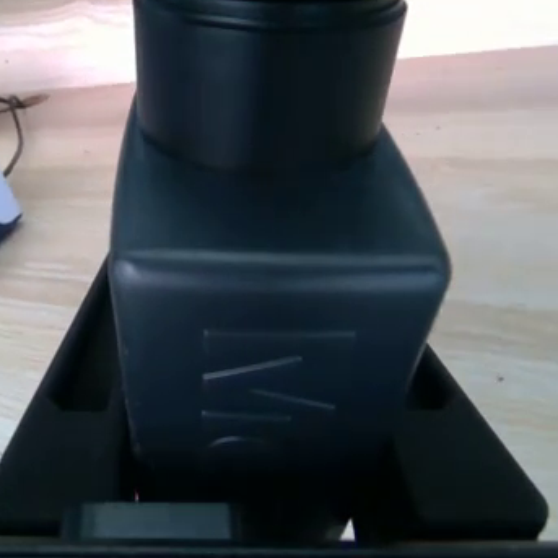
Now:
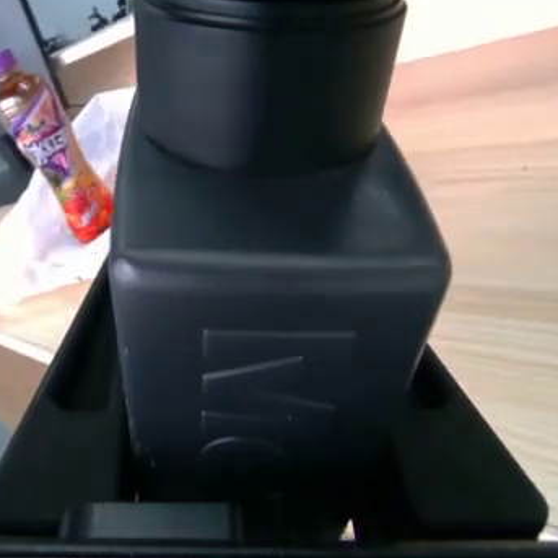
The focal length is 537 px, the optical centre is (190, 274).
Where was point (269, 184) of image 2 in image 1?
on the gripper
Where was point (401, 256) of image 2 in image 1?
on the gripper
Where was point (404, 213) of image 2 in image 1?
on the gripper
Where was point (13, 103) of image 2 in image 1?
out of view
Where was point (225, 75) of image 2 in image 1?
on the gripper
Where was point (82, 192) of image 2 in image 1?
out of view
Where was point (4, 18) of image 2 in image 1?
out of view
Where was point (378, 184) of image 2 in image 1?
on the gripper
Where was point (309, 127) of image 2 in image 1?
on the gripper
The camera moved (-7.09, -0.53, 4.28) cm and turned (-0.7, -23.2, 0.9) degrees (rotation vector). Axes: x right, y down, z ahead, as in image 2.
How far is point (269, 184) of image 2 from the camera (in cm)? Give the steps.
Match in image 1: it moves with the camera, so can't triangulate
Depth ≈ 6.3 cm
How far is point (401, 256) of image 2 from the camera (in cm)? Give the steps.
Match in image 1: it moves with the camera, so can't triangulate
Depth ≈ 5.6 cm
